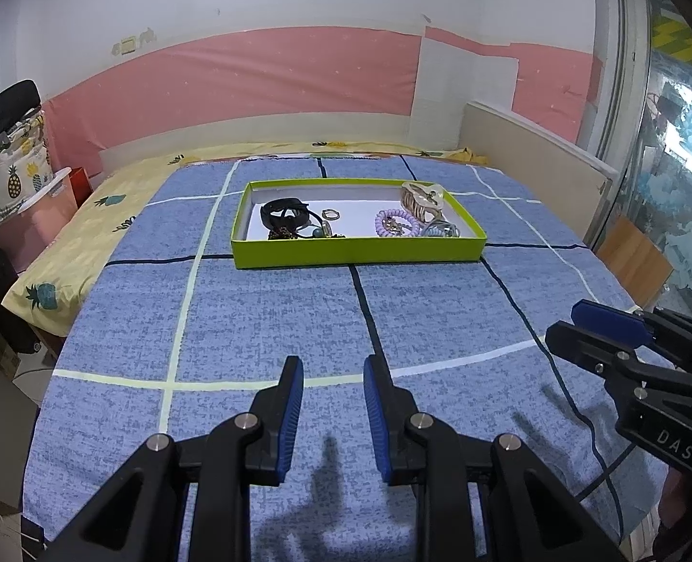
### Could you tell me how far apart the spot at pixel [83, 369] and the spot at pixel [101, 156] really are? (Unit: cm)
169.9 cm.

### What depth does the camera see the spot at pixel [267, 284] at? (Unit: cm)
27.1 cm.

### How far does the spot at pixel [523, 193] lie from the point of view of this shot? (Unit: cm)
53.3 cm.

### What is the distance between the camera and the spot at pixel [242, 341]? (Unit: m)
0.220 m.

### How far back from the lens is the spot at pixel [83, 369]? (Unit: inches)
6.7 in.

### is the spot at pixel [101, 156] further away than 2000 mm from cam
Nope.

